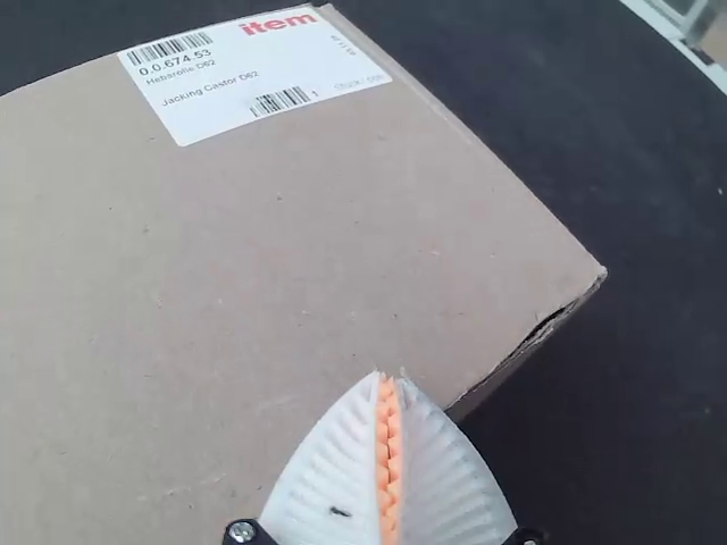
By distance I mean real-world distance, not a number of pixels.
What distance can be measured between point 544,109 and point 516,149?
2.21 inches

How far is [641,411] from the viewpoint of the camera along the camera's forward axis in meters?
0.254

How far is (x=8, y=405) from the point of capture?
127 mm

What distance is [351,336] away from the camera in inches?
6.46

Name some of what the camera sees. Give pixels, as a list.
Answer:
- white label (256, 74)

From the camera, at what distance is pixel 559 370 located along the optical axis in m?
0.252

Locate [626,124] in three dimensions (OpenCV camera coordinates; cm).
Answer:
(16.3, -11.1, 39.5)

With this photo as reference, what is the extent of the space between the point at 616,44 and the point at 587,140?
183mm

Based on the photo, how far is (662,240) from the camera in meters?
0.332

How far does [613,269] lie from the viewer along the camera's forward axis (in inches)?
11.82

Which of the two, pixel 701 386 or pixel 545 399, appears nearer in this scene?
pixel 545 399

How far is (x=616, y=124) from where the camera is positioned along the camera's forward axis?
388 mm

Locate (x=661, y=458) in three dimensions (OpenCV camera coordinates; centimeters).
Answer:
(11.9, 7.7, 24.3)

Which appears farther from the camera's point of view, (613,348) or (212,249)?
(613,348)

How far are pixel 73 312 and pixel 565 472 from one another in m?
0.182

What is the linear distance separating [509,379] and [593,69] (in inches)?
11.53

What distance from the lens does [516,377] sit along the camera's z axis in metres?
0.243

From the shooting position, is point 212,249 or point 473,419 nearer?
point 212,249
